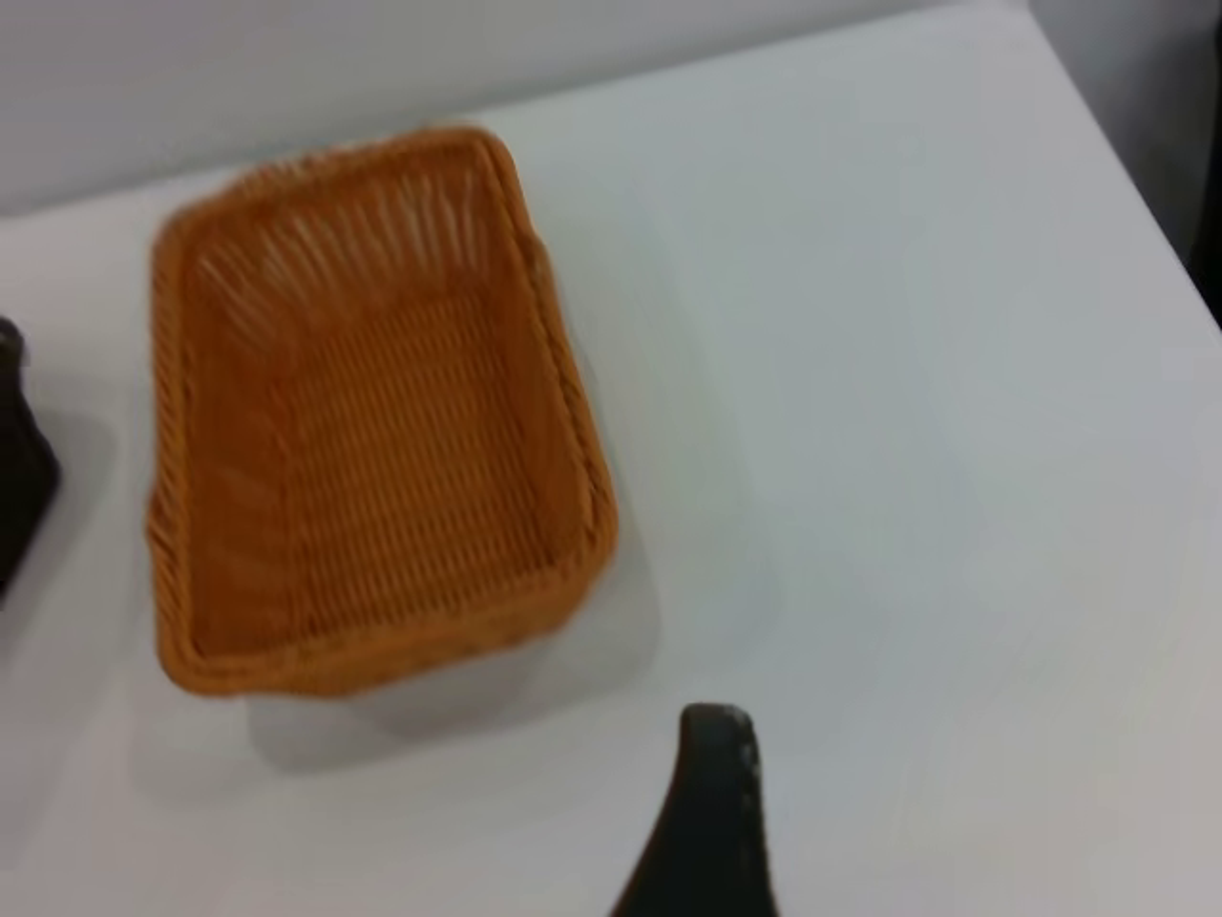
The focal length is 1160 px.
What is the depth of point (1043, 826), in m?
0.461
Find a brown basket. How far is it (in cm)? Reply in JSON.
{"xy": [384, 505], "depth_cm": 58.9}
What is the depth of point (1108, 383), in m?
0.566
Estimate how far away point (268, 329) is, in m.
0.649
